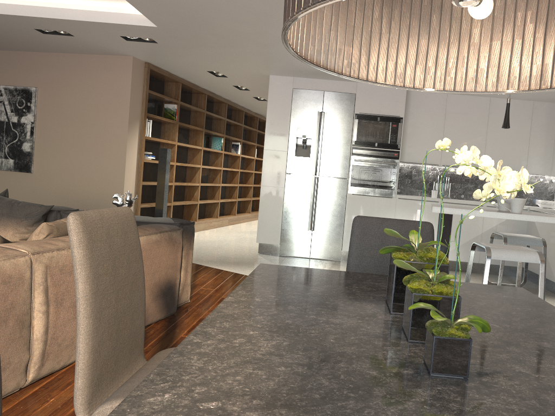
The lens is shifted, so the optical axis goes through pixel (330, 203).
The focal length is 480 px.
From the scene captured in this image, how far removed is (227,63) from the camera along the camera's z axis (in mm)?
6113

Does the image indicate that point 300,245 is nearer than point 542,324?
No

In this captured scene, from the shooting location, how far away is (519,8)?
0.78 meters

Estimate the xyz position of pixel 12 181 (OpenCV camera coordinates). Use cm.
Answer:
(-440, -31, 660)

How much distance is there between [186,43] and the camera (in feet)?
17.5

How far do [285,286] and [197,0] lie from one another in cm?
324

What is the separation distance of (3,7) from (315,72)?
11.2ft

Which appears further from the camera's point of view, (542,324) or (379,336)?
(542,324)

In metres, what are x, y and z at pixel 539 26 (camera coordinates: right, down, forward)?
(0.38, -0.32, 0.85)

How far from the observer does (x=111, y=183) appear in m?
6.32

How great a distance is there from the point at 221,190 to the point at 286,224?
3.78 meters

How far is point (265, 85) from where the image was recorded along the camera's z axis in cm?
744

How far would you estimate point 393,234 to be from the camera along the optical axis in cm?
136

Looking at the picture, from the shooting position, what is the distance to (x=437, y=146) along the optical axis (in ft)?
4.50

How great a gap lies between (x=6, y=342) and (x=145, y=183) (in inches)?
193

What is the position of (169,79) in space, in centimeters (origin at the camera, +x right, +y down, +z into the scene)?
(-244, -188, 725)

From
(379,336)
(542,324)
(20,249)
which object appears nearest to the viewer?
(379,336)

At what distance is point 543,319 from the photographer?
1.40 meters

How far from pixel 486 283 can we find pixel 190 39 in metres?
4.04

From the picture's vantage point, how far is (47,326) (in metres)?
2.29

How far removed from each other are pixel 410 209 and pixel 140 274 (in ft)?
17.5

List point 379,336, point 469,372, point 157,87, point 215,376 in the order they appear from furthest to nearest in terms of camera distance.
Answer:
point 157,87 → point 379,336 → point 469,372 → point 215,376

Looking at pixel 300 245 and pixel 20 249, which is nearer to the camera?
pixel 20 249
